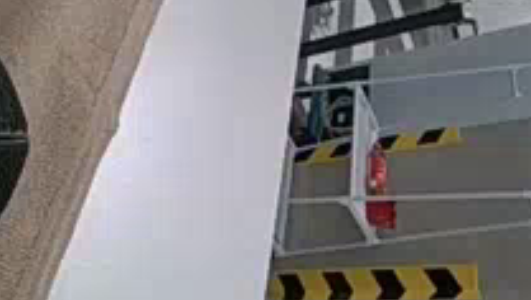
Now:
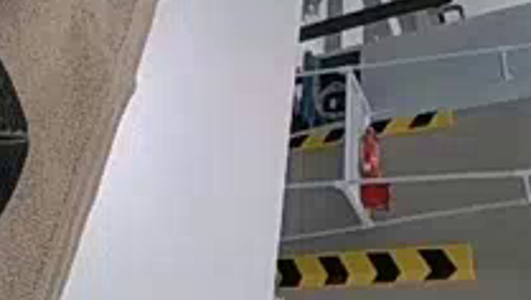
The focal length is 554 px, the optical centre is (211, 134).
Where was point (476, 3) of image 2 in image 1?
[490, 19]
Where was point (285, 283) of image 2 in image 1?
[289, 299]
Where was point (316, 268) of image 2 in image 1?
[320, 283]
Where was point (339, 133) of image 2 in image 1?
[345, 148]
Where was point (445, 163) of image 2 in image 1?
[454, 182]
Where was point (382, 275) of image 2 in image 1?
[386, 293]
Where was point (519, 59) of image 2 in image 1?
[529, 77]
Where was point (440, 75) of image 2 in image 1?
[450, 91]
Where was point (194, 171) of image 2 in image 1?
[180, 205]
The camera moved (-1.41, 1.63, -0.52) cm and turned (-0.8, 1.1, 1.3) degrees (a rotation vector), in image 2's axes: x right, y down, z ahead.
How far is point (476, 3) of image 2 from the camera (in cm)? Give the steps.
In image 1: (490, 19)
Lens distortion: small
Without the rotation = (490, 19) rotated by (0.8, -1.1, -1.3) degrees = (475, 6)
Disparity in y = 6 - 3 = 3 px, too small to triangulate
Estimated depth ≈ 933.3 cm
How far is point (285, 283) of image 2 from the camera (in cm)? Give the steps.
In image 1: (289, 299)
Lens distortion: small
Without the rotation = (289, 299) rotated by (0.8, -1.1, -1.3) degrees = (281, 289)
Disparity in y = 289 - 283 = 6 px, too small to triangulate
Estimated depth ≈ 222.6 cm
